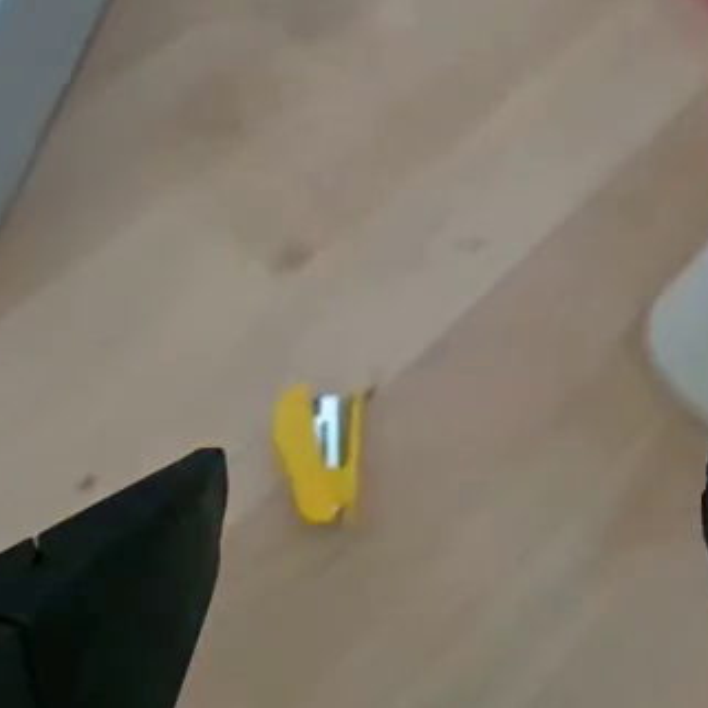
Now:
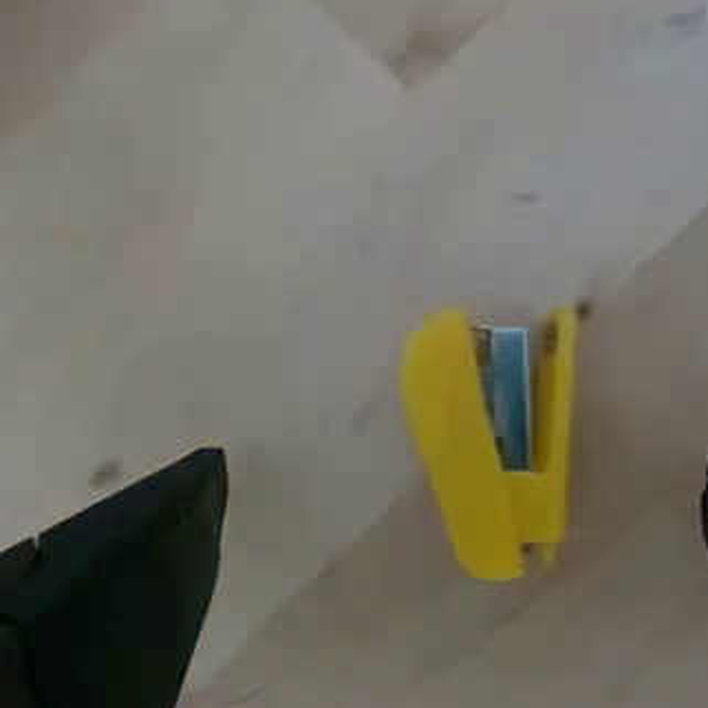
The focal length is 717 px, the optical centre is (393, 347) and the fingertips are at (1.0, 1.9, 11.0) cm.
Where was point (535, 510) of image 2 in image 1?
[342, 486]
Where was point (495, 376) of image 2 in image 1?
[321, 419]
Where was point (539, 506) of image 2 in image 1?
[344, 483]
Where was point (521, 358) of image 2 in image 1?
[336, 410]
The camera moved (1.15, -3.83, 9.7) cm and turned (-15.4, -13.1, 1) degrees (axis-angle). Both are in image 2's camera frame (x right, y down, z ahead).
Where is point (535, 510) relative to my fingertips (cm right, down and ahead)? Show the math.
Same point in image 1: (342, 486)
Lens distortion: small
With the camera's turn undone = (342, 486) rotated by (15.4, 13.1, -1) degrees = (508, 290)
Disparity in y = 290 − 510 = -220 px
Pixels from centre = 290 − 347 = -57 px
Depth = (focal length × move down − pixels from centre × move ahead) ÷ disparity = (717 × (-3.83) − (-57) × 9.7) ÷ (-220) = (-2746.11 − (-552.9)) ÷ (-220) = -2193.21 ÷ (-220) = 10.0 cm
Right of the camera = (x − centre x) × depth ÷ focal length = (535 − 393) × 10.0 ÷ 717 = 2.0 cm
Down from the camera = (y − centre y) × depth ÷ focal length = (510 − 347) × 10.0 ÷ 717 = 2.3 cm
From the fingertips = (right, down, depth) − fingertips = (2.0, 2.3, 10.0) − (1.0, 1.9, 11.0) = (1.0, 0.4, -1.0) cm
If I closed now, would that point be between the fingertips? yes
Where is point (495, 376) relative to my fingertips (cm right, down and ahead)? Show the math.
Same point in image 1: (321, 419)
Lens distortion: small
With the camera's turn undone = (321, 419) rotated by (15.4, 13.1, -1) degrees = (486, 224)
Disparity in y = 224 − 376 = -152 px
Pixels from centre = 224 − 347 = -123 px
Depth = (focal length × move down − pixels from centre × move ahead) ÷ disparity = (717 × (-3.83) − (-123) × 9.7) ÷ (-152) = (-2746.11 − (-1193.1)) ÷ (-152) = -1553.01 ÷ (-152) = 10.2 cm
Right of the camera = (x − centre x) × depth ÷ focal length = (495 − 393) × 10.2 ÷ 717 = 1.5 cm
Down from the camera = (y − centre y) × depth ÷ focal length = (376 − 347) × 10.2 ÷ 717 = 0.4 cm
From the fingertips = (right, down, depth) − fingertips = (1.5, 0.4, 10.2) − (1.0, 1.9, 11.0) = (0.5, -1.5, -0.8) cm
If I closed now, would that point be between the fingertips? maybe
